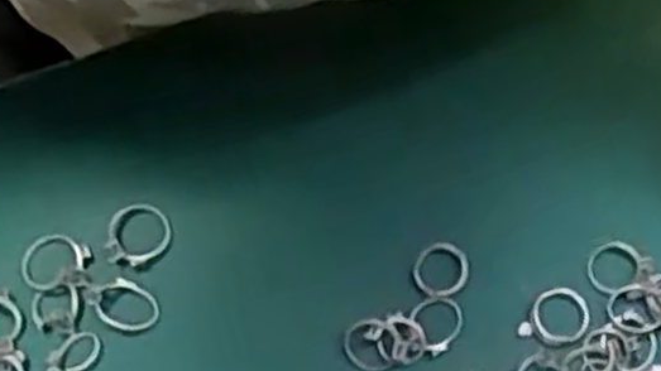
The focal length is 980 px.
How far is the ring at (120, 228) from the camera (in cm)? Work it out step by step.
Edge pixels: (107, 235), (174, 235)
Actual size ≈ 2.6 cm
Size in pixels = 174 - 107 = 67 px
Depth = focal length · actual size / size in pixels = 980 · 2.6 / 67 = 38.0 cm
